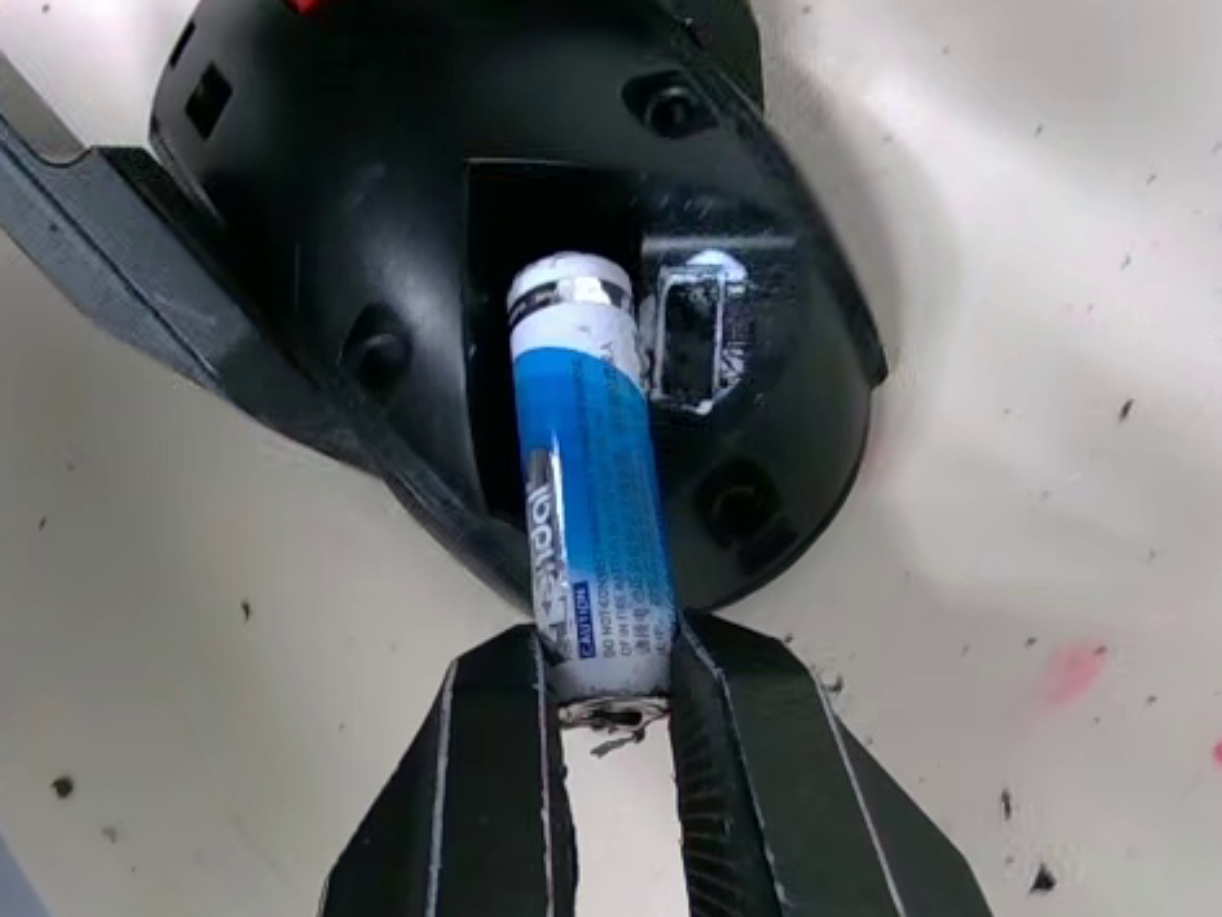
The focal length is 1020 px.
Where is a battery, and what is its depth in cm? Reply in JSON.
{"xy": [604, 607], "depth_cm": 9.3}
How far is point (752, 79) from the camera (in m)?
0.115
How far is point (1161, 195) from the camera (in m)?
0.119
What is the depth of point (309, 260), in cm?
11.8
